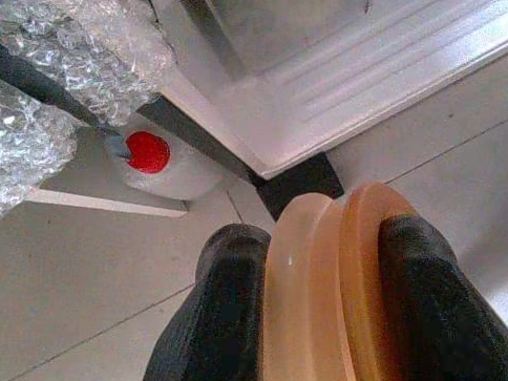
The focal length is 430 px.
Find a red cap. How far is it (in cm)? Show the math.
Pixel: (149, 151)
Endpoints: (147, 132), (147, 172)
Size in pixels = 172 - 132 = 40 px
Physical size ≈ 4.1 cm
Depth = focal length · physical size / size in pixels = 430 · 4.1 / 40 = 44.1 cm
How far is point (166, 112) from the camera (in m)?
0.262
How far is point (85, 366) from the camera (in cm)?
70.1
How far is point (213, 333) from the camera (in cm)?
6.0
